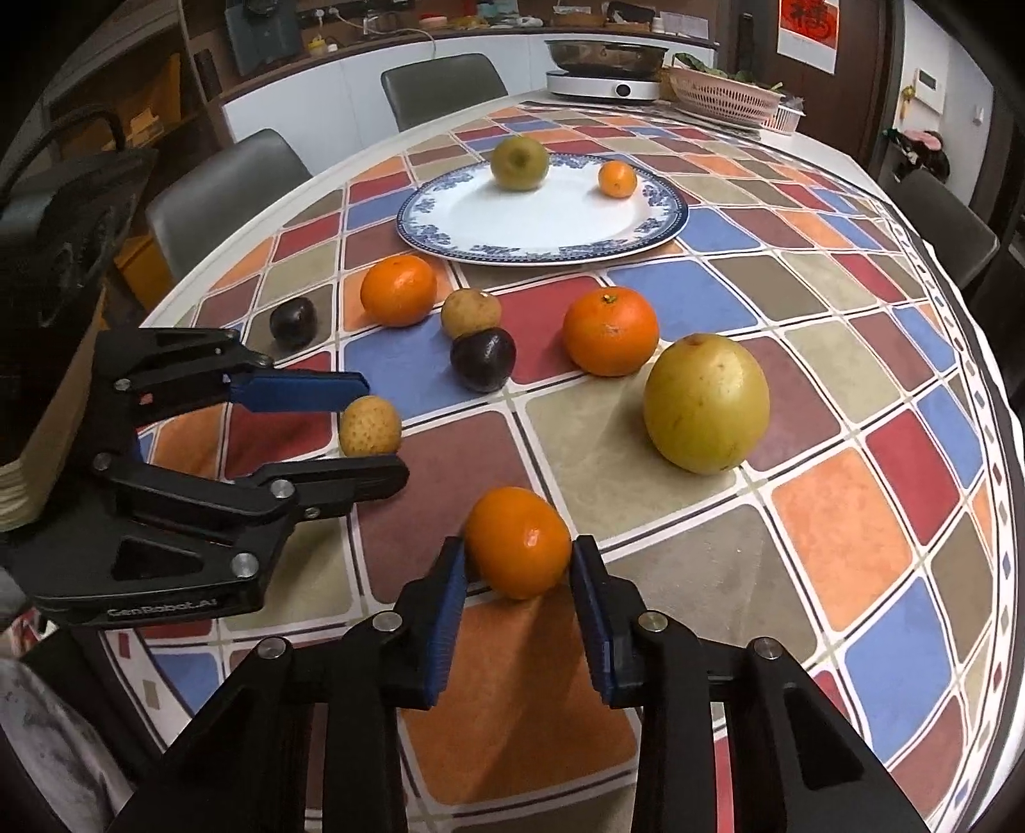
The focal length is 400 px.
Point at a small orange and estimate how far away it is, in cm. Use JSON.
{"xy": [517, 542], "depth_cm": 10.6}
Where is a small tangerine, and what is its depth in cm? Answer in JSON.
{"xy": [617, 178], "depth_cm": 24.8}
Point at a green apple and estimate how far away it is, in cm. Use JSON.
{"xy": [519, 162], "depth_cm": 25.5}
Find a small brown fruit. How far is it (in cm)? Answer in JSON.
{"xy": [370, 425], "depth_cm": 14.0}
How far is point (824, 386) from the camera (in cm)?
15.9
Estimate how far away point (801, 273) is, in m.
0.212
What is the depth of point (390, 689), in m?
0.060
